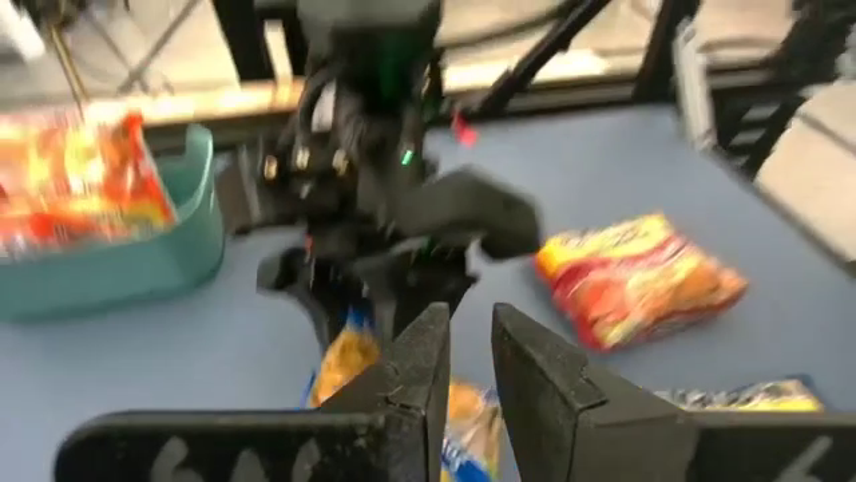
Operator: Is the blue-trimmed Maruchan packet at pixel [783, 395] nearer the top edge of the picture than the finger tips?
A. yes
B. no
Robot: B
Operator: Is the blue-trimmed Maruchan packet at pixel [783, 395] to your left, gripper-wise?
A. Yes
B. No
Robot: B
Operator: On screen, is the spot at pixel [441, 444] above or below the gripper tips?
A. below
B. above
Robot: A
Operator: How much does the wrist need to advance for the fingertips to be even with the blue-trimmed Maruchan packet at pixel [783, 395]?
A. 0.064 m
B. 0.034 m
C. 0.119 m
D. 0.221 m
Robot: C
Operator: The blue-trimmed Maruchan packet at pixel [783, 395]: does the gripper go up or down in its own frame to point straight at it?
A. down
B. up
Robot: A
